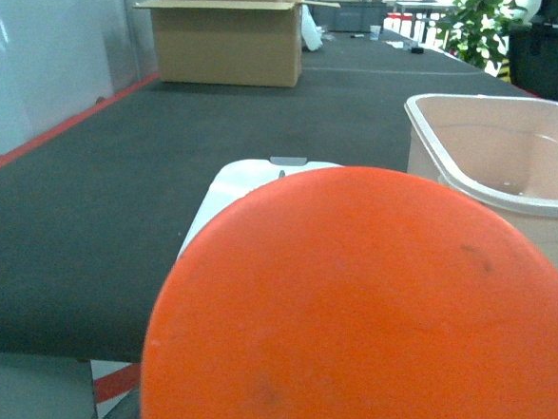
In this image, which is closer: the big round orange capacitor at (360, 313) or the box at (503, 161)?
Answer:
The closer one is the big round orange capacitor.
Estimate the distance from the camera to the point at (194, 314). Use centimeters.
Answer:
It's about 6.5 cm away.
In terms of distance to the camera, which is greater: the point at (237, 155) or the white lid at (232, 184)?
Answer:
The more distant is the point at (237, 155).
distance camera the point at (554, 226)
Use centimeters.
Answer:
Roughly 31.4 cm from the viewpoint.
